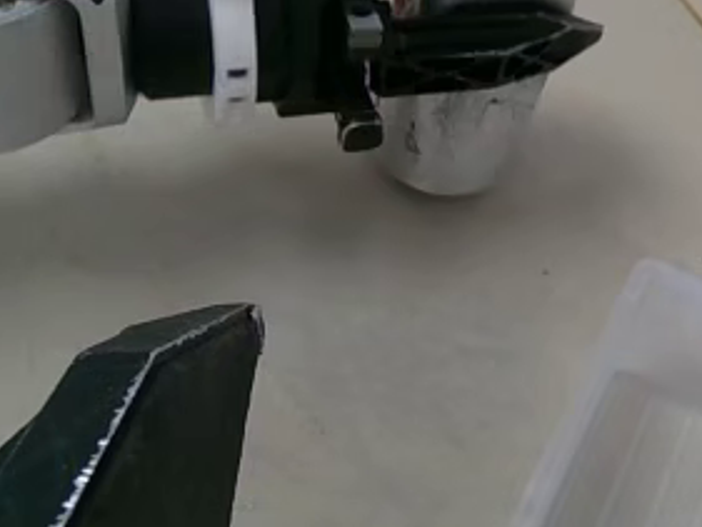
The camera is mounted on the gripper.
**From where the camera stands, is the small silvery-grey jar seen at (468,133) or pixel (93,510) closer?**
pixel (93,510)

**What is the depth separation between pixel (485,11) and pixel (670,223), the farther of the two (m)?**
0.065

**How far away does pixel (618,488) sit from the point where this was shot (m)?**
0.281

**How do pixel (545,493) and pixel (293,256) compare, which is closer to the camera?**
pixel (545,493)

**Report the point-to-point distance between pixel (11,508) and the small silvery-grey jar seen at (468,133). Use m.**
0.265

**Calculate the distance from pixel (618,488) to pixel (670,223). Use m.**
0.111

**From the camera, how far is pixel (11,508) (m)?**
0.065

